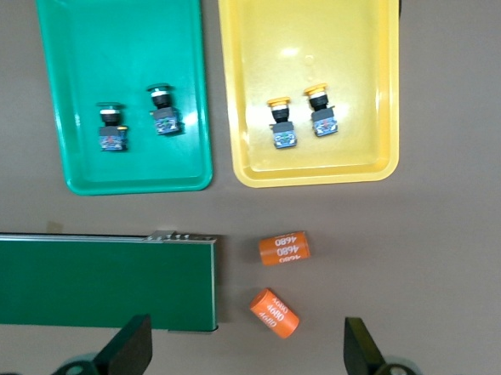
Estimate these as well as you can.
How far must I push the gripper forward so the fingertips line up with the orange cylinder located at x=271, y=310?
38.5 cm.
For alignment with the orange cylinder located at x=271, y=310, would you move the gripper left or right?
Right.
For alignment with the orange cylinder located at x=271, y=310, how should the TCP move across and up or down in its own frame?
Right 1.3 cm and down 16.7 cm.
